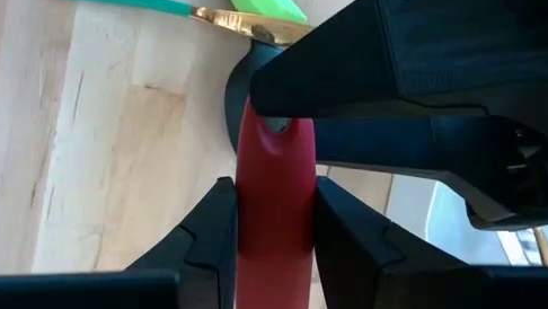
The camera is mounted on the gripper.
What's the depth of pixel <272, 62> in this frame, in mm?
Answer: 93 mm
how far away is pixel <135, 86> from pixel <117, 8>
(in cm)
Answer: 5.8 cm
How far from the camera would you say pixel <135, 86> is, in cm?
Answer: 26.9 cm
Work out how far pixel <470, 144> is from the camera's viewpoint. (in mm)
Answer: 125 mm
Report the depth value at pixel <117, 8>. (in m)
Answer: 0.256 m
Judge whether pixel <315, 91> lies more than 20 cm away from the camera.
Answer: No
